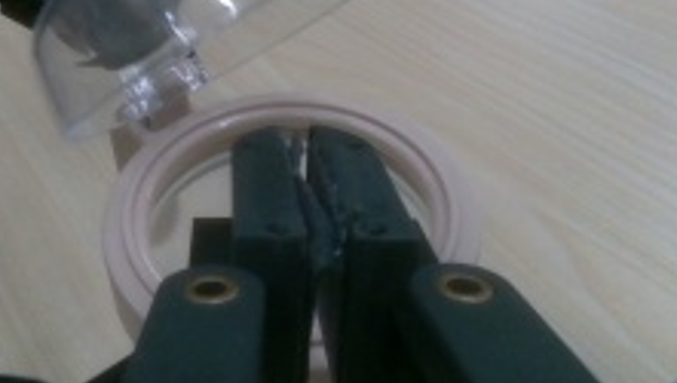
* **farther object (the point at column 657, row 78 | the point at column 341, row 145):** the point at column 657, row 78
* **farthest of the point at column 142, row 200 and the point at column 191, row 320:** the point at column 142, row 200
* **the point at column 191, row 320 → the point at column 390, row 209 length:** 3.0cm
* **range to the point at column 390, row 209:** 8.4cm
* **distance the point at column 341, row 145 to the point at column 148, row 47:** 4.6cm
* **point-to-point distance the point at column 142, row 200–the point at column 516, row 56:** 26.1cm
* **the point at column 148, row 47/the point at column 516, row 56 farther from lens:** the point at column 516, row 56
